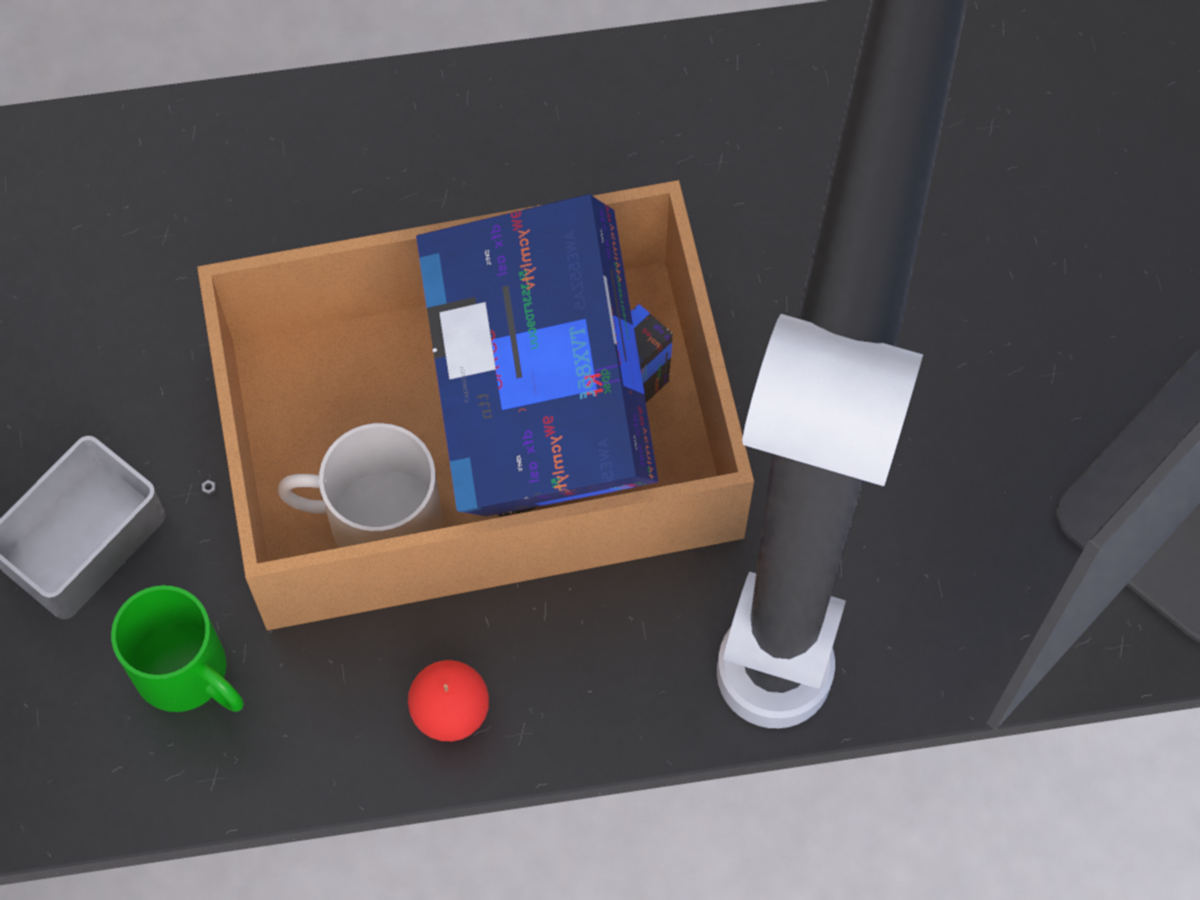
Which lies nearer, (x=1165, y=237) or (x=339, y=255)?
(x=339, y=255)

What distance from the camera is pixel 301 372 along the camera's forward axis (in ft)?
6.184

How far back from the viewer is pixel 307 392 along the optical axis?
6.161 ft

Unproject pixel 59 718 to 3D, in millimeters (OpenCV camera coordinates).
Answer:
(-413, 205, 1775)

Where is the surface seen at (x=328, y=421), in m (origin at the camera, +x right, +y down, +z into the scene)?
(-0.218, -0.023, 1.868)

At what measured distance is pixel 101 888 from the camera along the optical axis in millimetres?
2421

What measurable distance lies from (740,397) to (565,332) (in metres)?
0.245

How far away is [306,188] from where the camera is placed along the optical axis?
6.412 ft

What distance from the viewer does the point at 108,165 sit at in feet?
6.438

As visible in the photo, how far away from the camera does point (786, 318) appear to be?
3.760ft

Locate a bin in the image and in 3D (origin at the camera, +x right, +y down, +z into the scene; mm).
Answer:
[77, 526], at (-412, 60, 1832)

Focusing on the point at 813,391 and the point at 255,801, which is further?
the point at 255,801

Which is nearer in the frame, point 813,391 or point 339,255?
point 813,391

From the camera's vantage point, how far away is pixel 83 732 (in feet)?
5.808

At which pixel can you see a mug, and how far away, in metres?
(172,650), 1.792 metres

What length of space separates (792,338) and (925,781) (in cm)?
142.2

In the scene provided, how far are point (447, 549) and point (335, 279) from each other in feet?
0.839

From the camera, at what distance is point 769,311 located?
75.23 inches

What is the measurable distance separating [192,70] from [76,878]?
98.5cm
